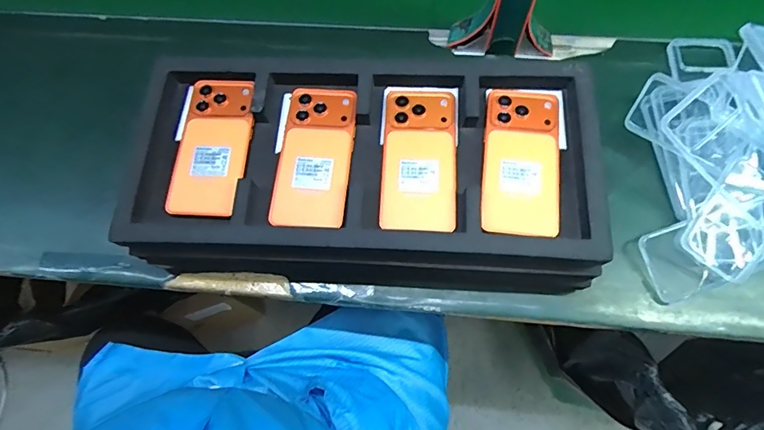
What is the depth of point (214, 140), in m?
0.465
